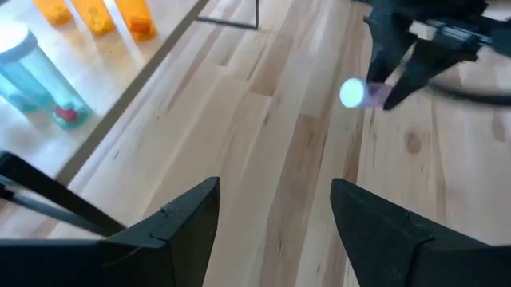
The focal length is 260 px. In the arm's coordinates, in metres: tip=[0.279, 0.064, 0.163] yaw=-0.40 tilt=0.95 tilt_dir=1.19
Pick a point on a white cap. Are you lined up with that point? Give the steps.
White cap: pixel (18, 41)
Spot straight below the gripper: (274, 266)
Offset right in the picture ≈ -0.128 m
Offset up in the picture ≈ 0.070 m
Picture right, in the arm's axes = (cos(yaw), sin(yaw)) = (cos(-0.40), sin(-0.40)) = (0.921, -0.389)
Picture up, in the arm's axes = (-sin(yaw), cos(yaw)) = (0.389, 0.921)
Move = offset right · picture right + offset up · picture up = -0.128 · (0.921, -0.389) + 0.070 · (0.389, 0.921) = (-0.091, 0.114) m
Target = tip + move = (0.279, 0.064) + (-0.091, 0.114) = (0.188, 0.178) m
Distance to move = √((-0.091)² + 0.114²) = 0.146 m
Lined up (within 0.02 m)? 0.146 ≥ 0.02, so no
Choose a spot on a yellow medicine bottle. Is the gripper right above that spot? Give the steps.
Yellow medicine bottle: pixel (104, 23)
Spot straight below the gripper: (274, 266)
Offset right in the picture ≈ -0.145 m
Offset up in the picture ≈ 0.171 m
Picture right, in the arm's axes = (cos(yaw), sin(yaw)) = (cos(-0.40), sin(-0.40)) = (0.921, -0.389)
Picture up, in the arm's axes = (-sin(yaw), cos(yaw)) = (0.389, 0.921)
Move = offset right · picture right + offset up · picture up = -0.145 · (0.921, -0.389) + 0.171 · (0.389, 0.921) = (-0.067, 0.214) m
Target = tip + move = (0.279, 0.064) + (-0.067, 0.214) = (0.212, 0.278) m
Distance to move = √((-0.067)² + 0.214²) = 0.224 m
Lined up (within 0.02 m)? 0.224 ≥ 0.02, so no
